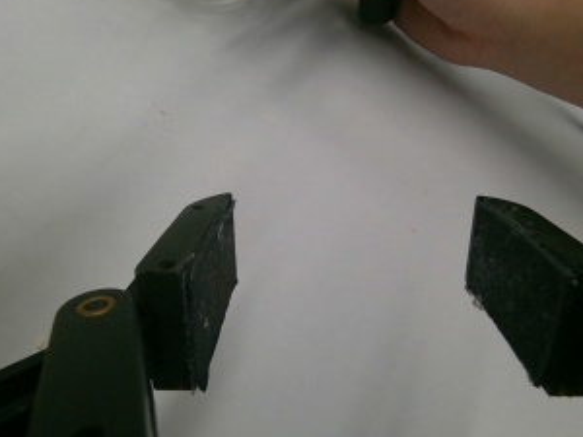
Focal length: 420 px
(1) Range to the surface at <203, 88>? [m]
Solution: 0.210
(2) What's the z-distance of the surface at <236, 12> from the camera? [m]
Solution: 0.247
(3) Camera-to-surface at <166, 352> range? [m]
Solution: 0.073
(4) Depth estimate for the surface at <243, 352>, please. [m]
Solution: 0.155
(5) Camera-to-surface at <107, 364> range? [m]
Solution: 0.057
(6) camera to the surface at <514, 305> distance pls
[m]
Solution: 0.084
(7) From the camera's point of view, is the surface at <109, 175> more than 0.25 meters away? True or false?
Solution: False.
